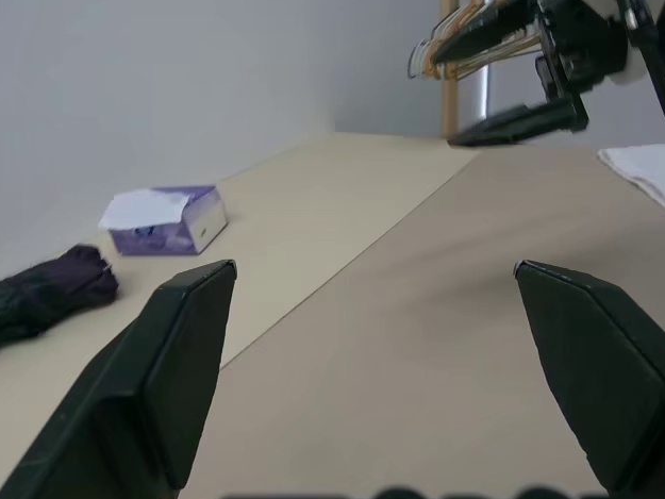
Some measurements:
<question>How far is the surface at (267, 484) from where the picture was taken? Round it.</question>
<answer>24 cm</answer>
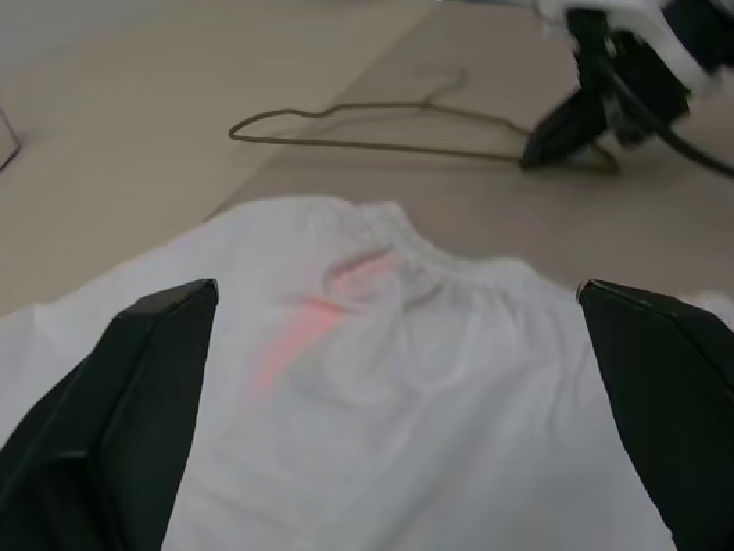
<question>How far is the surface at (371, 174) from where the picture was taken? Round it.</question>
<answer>38 cm</answer>
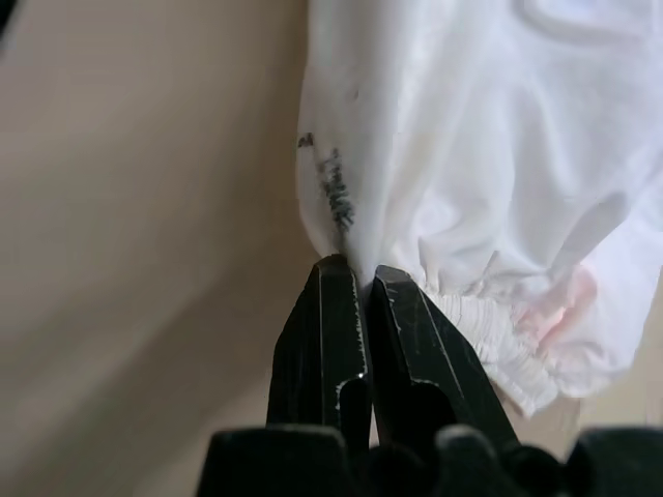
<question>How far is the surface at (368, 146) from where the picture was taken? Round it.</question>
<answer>8 cm</answer>
